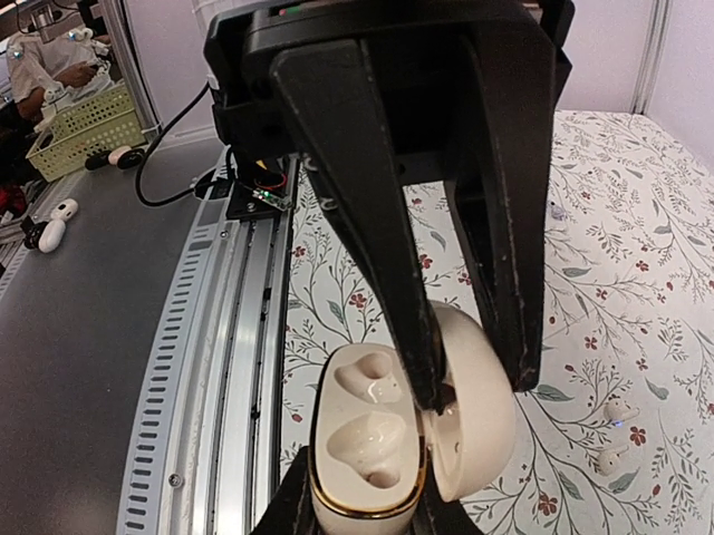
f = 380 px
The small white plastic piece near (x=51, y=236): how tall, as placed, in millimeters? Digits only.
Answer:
23
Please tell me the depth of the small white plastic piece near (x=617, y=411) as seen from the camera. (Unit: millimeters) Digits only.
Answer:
238
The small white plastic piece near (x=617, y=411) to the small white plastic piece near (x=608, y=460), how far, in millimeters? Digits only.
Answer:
43
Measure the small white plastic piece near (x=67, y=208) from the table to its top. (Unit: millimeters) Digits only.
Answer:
21
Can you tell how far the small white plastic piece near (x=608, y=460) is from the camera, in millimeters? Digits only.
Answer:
213
